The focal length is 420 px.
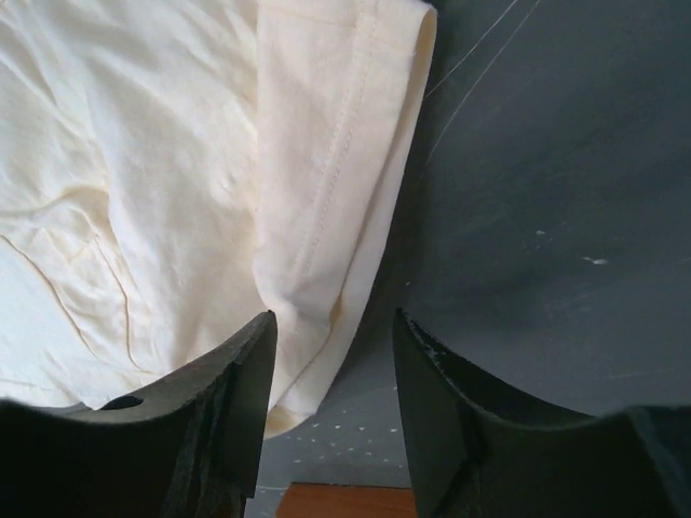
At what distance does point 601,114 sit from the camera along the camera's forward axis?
0.113 m

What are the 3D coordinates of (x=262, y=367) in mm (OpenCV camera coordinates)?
(-23, 29, 119)

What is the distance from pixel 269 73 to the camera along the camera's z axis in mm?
119

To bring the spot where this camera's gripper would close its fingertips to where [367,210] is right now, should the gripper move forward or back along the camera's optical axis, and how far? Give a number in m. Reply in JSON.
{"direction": "back", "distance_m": 0.023}

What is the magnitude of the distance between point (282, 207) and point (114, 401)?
0.073m

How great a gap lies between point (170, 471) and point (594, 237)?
0.419 feet

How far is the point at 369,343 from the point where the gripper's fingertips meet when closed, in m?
0.029

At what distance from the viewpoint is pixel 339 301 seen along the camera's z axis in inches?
5.77

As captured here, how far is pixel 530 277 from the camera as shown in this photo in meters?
0.140

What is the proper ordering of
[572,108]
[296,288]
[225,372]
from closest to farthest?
[225,372] → [572,108] → [296,288]

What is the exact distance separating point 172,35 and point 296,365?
121mm

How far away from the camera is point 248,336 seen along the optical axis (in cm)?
11.5

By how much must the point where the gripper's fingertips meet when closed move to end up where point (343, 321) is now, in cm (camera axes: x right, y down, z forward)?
(0.3, 0.1, 0.1)

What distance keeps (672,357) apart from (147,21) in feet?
0.673

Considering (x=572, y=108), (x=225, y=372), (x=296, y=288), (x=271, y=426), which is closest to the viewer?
(x=225, y=372)

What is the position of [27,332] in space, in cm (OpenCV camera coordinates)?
(-18.5, 4.1, 24.3)

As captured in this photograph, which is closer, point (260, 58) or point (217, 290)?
point (260, 58)

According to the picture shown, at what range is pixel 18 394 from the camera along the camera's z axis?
10.75 inches

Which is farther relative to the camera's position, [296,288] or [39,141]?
[39,141]

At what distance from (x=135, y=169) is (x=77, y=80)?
37 millimetres

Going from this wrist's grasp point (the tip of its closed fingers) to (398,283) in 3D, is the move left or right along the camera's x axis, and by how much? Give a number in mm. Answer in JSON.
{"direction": "right", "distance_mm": 23}

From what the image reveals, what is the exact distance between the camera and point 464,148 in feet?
0.418

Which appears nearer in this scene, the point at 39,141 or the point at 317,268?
the point at 317,268

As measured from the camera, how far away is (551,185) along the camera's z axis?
0.125m

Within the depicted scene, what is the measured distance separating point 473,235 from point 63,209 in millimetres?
177

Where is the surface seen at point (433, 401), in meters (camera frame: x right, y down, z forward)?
(0.018, 0.029, 0.087)

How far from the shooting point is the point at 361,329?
17.0 centimetres
